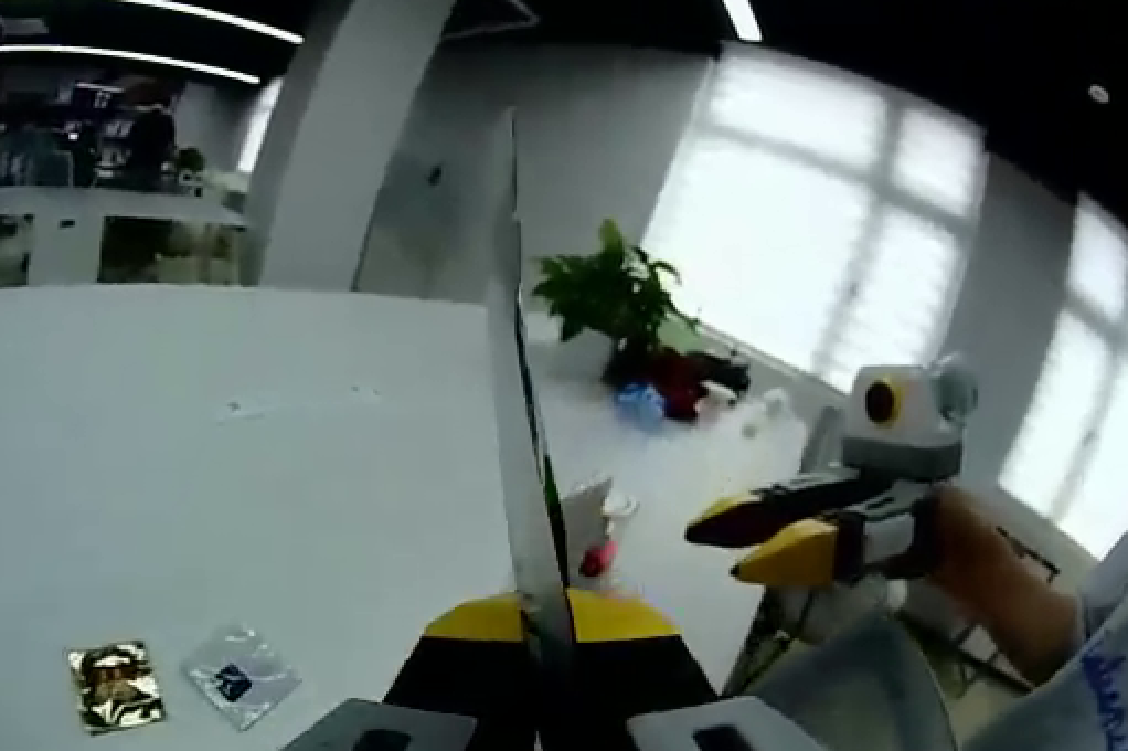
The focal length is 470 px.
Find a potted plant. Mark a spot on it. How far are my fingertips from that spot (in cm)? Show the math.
Where the fingertips would meet: pixel (527, 572), depth ≈ 12.4 cm
Potted plant: pixel (610, 290), depth ≈ 109.6 cm
Ahead = object depth - fingertip depth = 109.6 - 12.4 = 97.2 cm
Right of the fingertips ≈ 18.0 cm
Down from the fingertips ≈ -29.3 cm
Total distance = √(ahead² + right² + down²) = √(97.2² + 18.0² + (-29.3)²) = 103.1 cm
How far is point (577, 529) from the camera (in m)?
0.224
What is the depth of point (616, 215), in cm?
250.6
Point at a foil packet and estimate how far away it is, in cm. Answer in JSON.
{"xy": [237, 670], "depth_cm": 21.2}
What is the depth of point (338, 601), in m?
0.306
